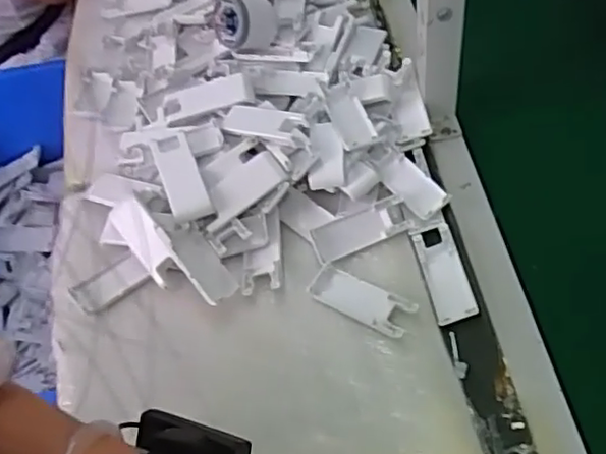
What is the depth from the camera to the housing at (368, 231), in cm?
64.5
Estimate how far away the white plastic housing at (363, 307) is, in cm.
61.3
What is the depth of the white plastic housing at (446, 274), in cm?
63.2
